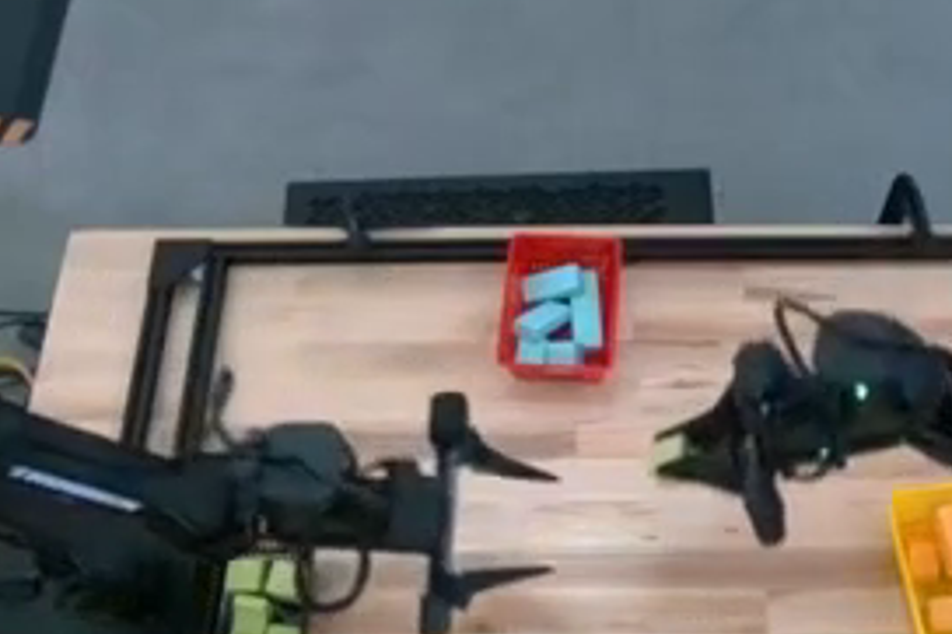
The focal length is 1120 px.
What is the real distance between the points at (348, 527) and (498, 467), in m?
0.119
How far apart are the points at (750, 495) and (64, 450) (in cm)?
47.2
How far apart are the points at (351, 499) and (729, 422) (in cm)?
30.7
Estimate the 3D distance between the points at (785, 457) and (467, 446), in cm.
24.6
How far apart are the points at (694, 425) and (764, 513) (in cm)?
12.3
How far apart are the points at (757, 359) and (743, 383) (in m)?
0.022
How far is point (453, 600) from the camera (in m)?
0.821
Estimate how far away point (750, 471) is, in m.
0.828
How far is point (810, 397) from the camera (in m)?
0.864
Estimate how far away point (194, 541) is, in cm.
81.4
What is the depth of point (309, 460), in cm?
75.5
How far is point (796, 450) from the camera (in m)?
0.863
